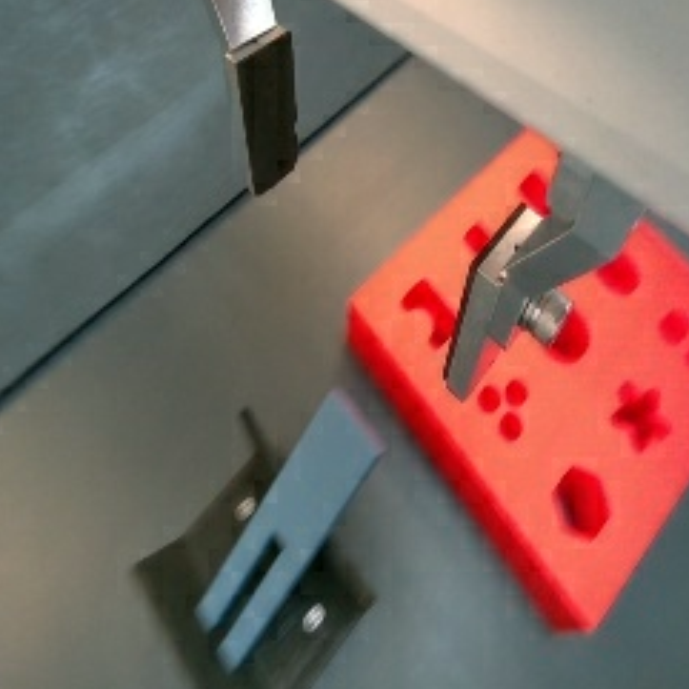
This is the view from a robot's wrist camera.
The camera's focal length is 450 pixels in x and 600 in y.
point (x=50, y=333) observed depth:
369 mm.
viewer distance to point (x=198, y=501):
339 mm.
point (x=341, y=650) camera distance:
308 mm.
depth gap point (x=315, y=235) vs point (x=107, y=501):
88 mm.
